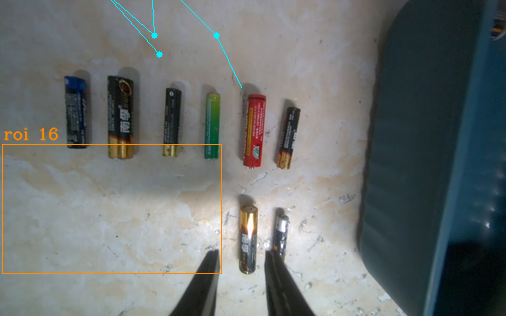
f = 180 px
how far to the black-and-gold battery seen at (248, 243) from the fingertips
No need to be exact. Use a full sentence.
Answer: From the fingertips, the distance to the black-and-gold battery seen at (248, 243) comes to 4 cm.
